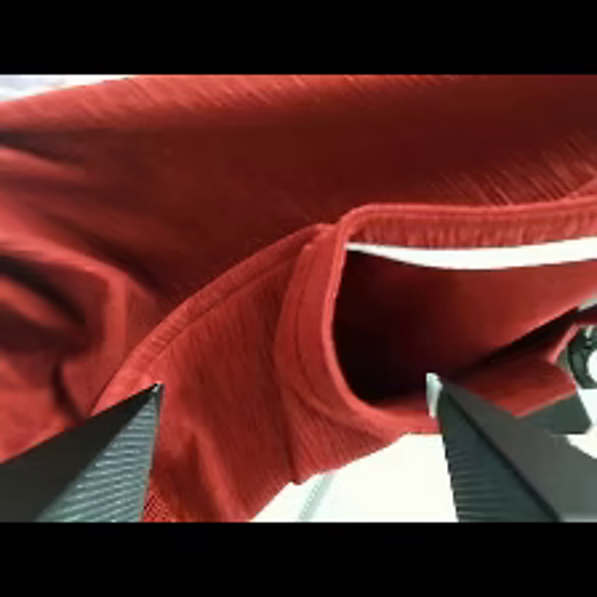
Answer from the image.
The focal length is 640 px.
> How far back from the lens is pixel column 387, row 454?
49 cm
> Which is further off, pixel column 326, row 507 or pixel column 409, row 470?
pixel column 409, row 470
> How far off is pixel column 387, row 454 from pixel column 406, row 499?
4 cm
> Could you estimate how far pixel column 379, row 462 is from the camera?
48 cm
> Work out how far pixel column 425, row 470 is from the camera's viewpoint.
53 cm
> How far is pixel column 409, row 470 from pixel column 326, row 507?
10 cm
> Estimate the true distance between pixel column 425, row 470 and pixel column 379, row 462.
6 cm
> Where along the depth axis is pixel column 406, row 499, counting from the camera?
50 cm
